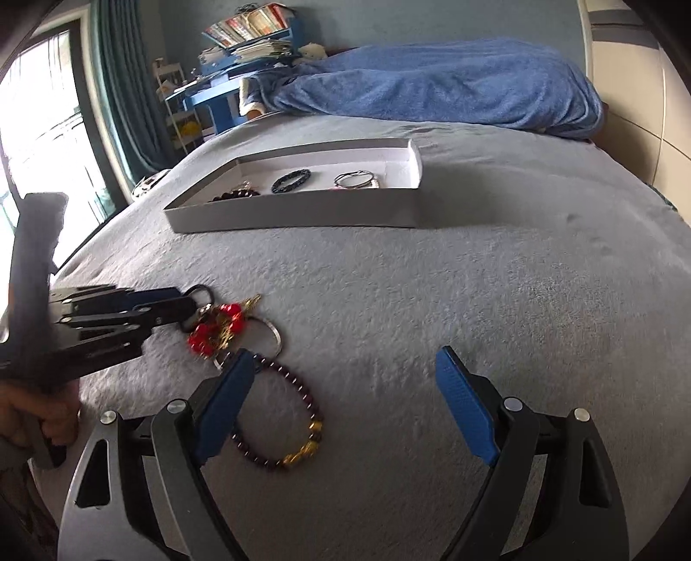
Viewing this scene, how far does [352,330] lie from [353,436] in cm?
6.3

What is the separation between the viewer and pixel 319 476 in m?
0.095

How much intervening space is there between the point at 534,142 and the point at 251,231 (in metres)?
0.689

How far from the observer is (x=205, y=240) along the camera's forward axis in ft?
0.865

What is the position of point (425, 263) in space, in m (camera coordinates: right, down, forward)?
(0.061, -0.015, 0.189)

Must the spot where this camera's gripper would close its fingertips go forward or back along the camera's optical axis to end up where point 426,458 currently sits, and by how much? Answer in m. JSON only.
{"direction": "back", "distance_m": 0.035}

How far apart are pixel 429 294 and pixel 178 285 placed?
0.211 m

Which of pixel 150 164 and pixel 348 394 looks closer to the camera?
pixel 348 394

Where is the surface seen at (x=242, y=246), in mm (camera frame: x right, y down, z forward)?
(-96, -35, 240)

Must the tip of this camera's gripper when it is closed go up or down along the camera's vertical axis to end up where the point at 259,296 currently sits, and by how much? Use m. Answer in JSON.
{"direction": "up", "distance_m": 0.027}

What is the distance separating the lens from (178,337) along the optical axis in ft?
0.541

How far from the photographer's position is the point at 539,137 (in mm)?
533

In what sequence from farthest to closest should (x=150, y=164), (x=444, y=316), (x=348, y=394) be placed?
(x=150, y=164)
(x=444, y=316)
(x=348, y=394)

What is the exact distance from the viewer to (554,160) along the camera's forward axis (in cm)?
37.1

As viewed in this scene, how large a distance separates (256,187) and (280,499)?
37.1cm

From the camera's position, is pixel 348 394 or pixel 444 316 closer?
pixel 348 394

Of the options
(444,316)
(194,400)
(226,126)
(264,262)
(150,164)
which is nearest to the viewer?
(194,400)

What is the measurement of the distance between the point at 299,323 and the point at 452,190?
9.12 inches

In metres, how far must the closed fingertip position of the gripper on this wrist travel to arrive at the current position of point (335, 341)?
0.022

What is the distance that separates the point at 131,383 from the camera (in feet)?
0.446

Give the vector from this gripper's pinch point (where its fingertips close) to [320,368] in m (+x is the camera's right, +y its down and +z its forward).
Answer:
(-0.013, 0.010, 0.009)

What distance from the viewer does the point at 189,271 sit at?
0.224 meters

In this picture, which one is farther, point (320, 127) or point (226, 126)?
point (226, 126)

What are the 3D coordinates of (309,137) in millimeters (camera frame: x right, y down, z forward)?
(-76, -342, 556)

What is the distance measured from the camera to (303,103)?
2.748 ft

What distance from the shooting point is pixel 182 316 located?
0.562ft

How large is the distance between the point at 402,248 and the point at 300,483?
0.174 meters
